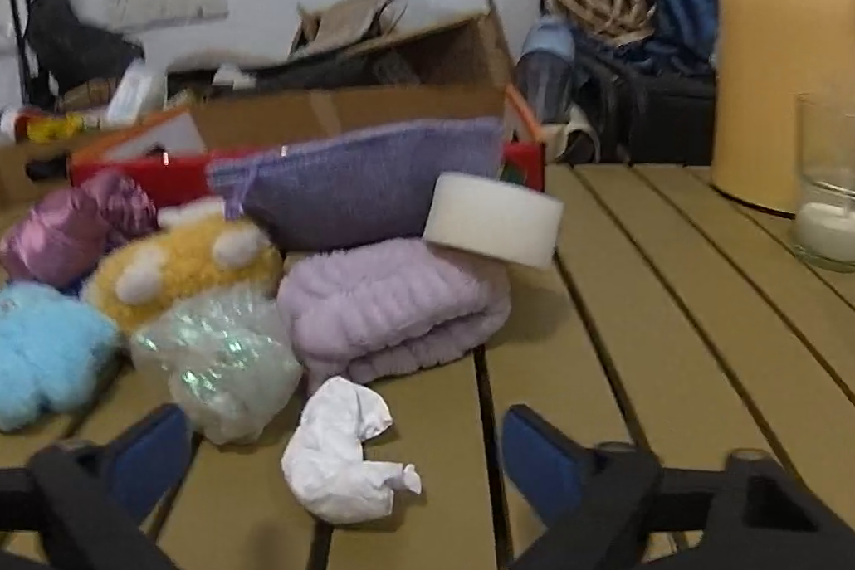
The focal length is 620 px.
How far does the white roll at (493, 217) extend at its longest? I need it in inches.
approx. 2.2 inches

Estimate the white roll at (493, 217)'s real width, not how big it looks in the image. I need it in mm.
approx. 32 millimeters

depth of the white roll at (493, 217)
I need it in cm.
approx. 25.6 centimeters

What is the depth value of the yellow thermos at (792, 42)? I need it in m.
approx. 0.355 meters

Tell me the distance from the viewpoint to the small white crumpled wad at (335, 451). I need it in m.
approx. 0.200 meters

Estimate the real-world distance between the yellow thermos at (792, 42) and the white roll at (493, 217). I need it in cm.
approx. 32.9 centimeters

